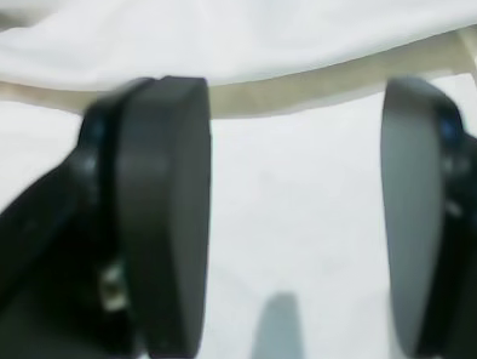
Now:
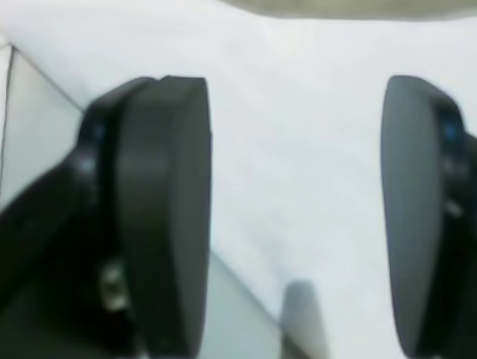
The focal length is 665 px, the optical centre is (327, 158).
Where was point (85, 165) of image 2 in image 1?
on the gripper
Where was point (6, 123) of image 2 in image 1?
out of view
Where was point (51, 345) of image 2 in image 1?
on the gripper
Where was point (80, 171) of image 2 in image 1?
on the gripper
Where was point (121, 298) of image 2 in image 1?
on the gripper
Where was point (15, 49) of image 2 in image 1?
out of view
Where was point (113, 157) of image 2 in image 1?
on the gripper
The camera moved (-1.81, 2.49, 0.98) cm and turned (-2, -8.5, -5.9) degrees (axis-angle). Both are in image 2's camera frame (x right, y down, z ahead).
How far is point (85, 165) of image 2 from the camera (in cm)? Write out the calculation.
Same point in image 1: it moves with the camera, so can't triangulate
Depth by eye: about 8.4 cm
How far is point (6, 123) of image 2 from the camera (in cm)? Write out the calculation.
Same point in image 1: out of view, so can't triangulate
Depth by eye: about 26.7 cm
